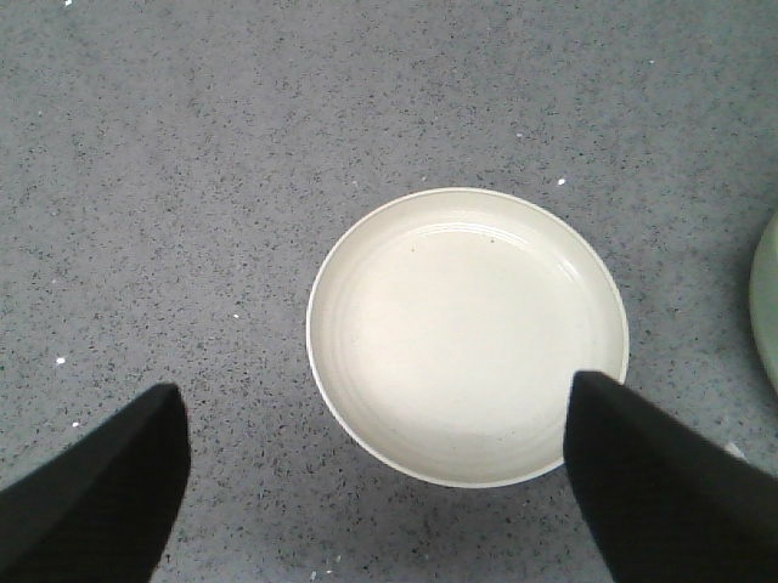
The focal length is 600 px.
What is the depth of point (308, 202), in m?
0.446
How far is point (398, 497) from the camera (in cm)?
34.8
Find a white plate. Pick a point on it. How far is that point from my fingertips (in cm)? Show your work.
Where the fingertips would meet: pixel (375, 416), depth ≈ 12.0 cm
White plate: pixel (460, 304), depth ≈ 39.1 cm
Forward = object depth - fingertip depth = 39.1 - 12.0 = 27.1 cm
Right of the fingertips ≈ 5.5 cm
Down from the fingertips ≈ -0.5 cm
Distance = √(forward² + right² + down²) = √(27.1² + 5.5² + (-0.5)²) = 27.7 cm
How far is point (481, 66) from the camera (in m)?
0.501
